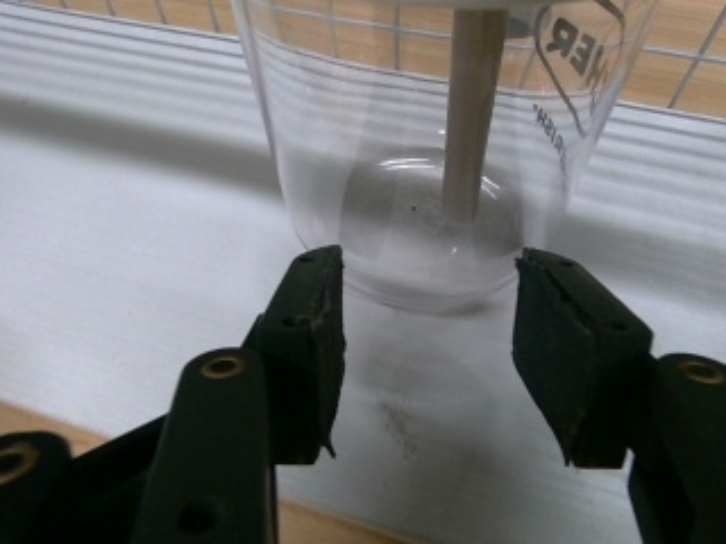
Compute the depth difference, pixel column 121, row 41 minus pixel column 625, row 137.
About 45 mm.
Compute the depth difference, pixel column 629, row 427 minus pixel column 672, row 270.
About -61 mm.
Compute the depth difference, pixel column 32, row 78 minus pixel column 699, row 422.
About 142 mm.
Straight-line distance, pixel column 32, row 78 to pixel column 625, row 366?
About 225 mm.
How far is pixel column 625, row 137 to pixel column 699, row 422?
About 134 mm.
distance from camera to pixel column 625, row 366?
About 66 mm.
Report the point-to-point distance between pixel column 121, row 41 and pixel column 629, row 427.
About 225 mm.
